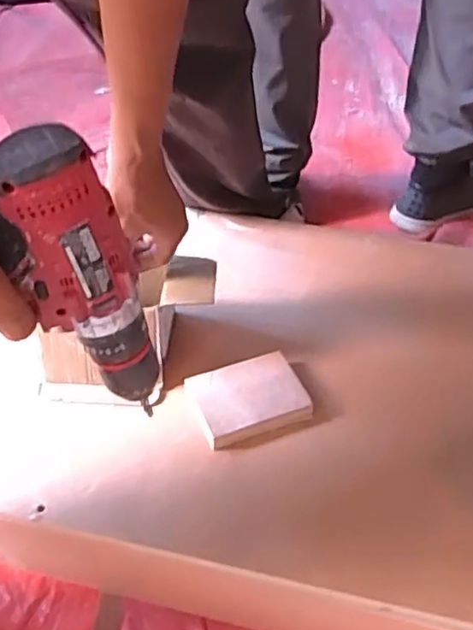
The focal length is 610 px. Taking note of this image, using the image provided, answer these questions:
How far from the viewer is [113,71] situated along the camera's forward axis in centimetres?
44.2

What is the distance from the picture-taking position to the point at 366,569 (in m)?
0.54

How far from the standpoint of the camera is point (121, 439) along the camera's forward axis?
0.56 meters

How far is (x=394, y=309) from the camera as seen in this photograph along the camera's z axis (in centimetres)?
69.5

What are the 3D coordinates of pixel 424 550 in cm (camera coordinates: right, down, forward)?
(17.2, 21.6, 54.0)

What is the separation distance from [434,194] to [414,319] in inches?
13.46

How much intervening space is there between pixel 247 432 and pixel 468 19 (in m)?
0.58

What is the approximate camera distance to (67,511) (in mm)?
513

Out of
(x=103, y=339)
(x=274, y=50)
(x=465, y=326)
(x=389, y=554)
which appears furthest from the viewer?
(x=274, y=50)

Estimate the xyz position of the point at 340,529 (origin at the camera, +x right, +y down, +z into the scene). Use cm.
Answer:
(9.8, 20.2, 55.8)

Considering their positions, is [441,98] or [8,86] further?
[8,86]

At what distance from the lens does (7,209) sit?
30.6 cm

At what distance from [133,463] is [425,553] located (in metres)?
0.28

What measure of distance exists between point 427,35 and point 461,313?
1.386 ft

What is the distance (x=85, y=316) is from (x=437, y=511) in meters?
0.39

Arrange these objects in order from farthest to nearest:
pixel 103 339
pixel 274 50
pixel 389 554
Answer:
pixel 274 50, pixel 389 554, pixel 103 339

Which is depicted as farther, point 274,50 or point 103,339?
point 274,50

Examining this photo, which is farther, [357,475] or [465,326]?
[465,326]

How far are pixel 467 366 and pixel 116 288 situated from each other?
1.384 ft

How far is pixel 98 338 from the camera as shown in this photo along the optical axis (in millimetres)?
380

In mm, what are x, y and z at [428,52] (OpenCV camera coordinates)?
(257, -349, 857)

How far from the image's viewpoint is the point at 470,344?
64.8cm

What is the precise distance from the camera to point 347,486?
580mm
